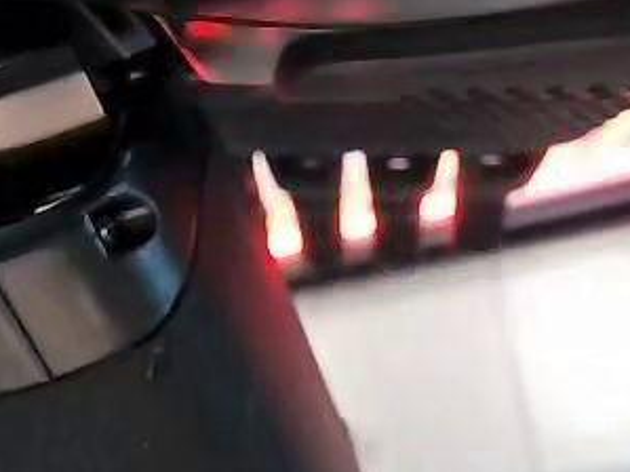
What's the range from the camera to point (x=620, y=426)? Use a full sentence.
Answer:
The distance between the lens and point (x=620, y=426) is 0.56 metres.
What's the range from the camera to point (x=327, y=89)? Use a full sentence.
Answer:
The distance between the lens and point (x=327, y=89) is 0.06 metres.
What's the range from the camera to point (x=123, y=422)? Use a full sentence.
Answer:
The distance between the lens and point (x=123, y=422) is 0.06 metres.
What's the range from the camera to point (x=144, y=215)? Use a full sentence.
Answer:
The distance between the lens and point (x=144, y=215) is 0.06 metres.
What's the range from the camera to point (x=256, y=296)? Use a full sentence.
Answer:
The distance between the lens and point (x=256, y=296) is 0.06 metres.
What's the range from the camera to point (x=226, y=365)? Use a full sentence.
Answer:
The distance between the lens and point (x=226, y=365) is 0.06 metres.
